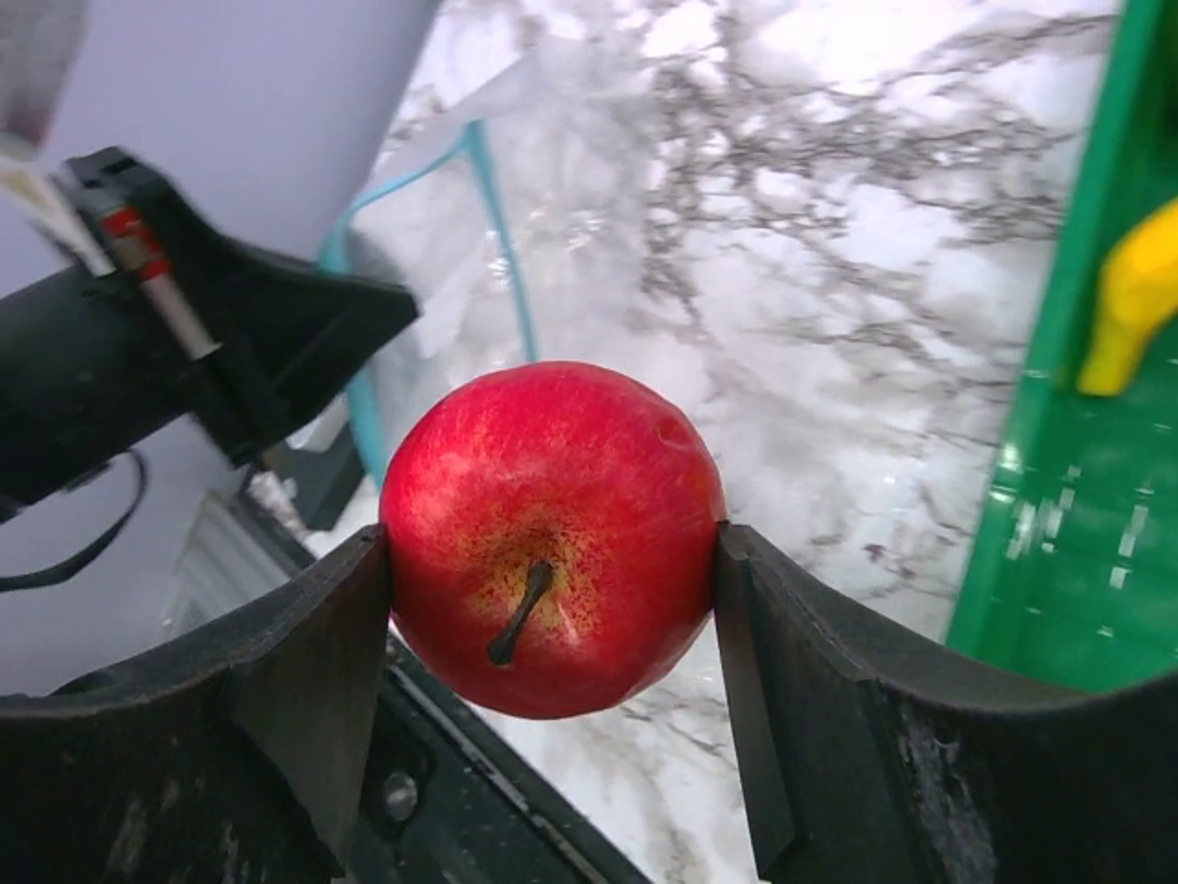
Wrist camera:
A gripper closing on the red apple at (x=549, y=535) needs an opening of about 2.4 inches.
In this image, the depth of the red apple at (x=549, y=535) is roughly 4.9 inches.
